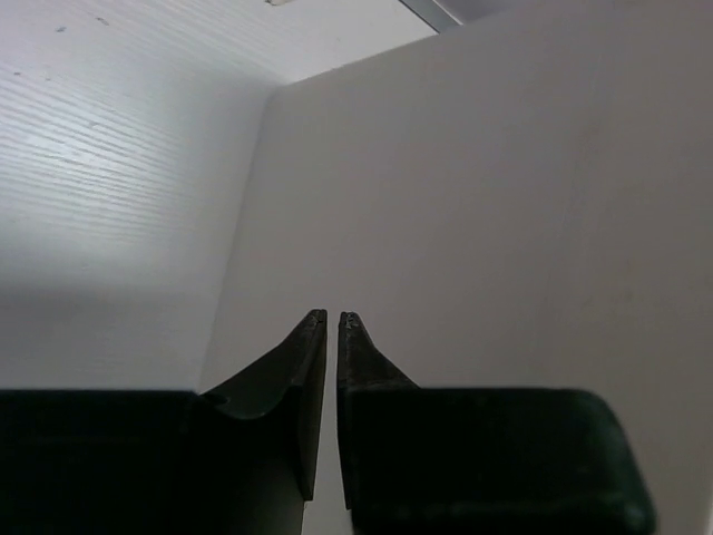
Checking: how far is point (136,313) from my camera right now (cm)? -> 27.9 cm
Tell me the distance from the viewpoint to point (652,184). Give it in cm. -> 12.7 cm
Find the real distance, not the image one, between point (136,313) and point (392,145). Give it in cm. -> 19.5 cm
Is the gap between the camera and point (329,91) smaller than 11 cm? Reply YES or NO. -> NO
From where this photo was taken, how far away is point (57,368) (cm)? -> 25.6 cm
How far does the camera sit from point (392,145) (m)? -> 0.198 m
